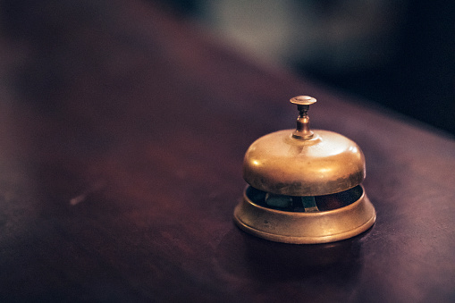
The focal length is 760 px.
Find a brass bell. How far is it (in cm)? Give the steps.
Position in the image: (304, 185)
Edges: (243, 172), (372, 205)
Apparent size = √((372 − 243)² + (205 − 172)²) = 133 px
Actual size ≈ 8.0 cm
Distance from the camera = focal length × actual size ÷ apparent size = 760 × 8.0 ÷ 133 = 45.7 cm
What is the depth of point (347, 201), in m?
0.467
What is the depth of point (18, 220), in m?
0.502
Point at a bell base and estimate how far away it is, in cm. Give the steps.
Position in the image: (306, 223)
Edges: (234, 221), (374, 221)
Apparent size = 374 − 234 = 140 px
Actual size ≈ 8.4 cm
Distance from the camera = focal length × actual size ÷ apparent size = 760 × 8.4 ÷ 140 = 45.6 cm
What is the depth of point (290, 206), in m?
0.460
